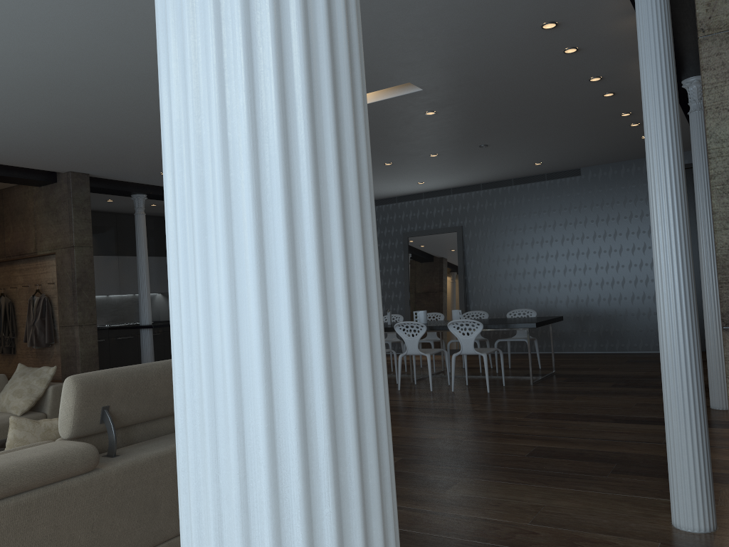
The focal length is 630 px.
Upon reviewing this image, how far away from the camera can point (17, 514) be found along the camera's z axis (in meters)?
2.13

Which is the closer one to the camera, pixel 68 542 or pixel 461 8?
pixel 68 542

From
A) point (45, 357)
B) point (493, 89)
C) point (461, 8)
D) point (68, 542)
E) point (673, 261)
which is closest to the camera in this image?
point (68, 542)

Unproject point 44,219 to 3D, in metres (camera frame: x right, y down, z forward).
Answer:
(-4.24, -0.71, 8.37)

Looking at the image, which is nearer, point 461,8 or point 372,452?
point 372,452

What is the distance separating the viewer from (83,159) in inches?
294

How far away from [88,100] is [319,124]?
5.62 metres

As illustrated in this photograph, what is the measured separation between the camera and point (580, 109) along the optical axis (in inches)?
264

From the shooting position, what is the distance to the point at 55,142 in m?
6.64

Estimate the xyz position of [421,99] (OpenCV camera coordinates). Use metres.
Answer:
(0.54, -1.65, 5.98)

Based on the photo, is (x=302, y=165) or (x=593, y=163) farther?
(x=593, y=163)

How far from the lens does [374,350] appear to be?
1.62ft

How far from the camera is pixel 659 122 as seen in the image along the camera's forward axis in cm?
299

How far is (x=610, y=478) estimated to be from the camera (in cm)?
376

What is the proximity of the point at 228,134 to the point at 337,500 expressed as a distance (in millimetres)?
271

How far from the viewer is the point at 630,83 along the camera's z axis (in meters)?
5.92

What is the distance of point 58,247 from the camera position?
8207mm

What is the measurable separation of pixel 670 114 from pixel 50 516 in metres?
3.11

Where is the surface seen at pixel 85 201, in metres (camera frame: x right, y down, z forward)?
(-3.63, -0.94, 8.22)

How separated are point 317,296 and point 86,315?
8451 millimetres

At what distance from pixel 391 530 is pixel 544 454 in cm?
421

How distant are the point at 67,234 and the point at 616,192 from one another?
26.4ft

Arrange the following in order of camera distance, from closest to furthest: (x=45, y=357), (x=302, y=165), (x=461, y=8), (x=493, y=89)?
(x=302, y=165) → (x=461, y=8) → (x=493, y=89) → (x=45, y=357)
